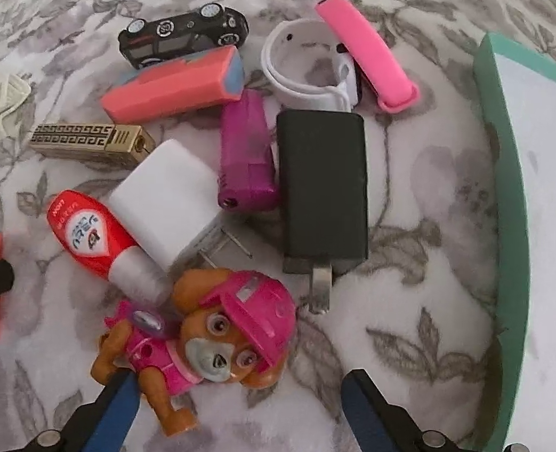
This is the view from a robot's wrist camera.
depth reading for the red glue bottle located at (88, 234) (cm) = 12.4
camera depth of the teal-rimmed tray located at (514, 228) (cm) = 11.1
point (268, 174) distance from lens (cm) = 11.4
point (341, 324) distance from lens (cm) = 12.4
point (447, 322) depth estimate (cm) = 12.1
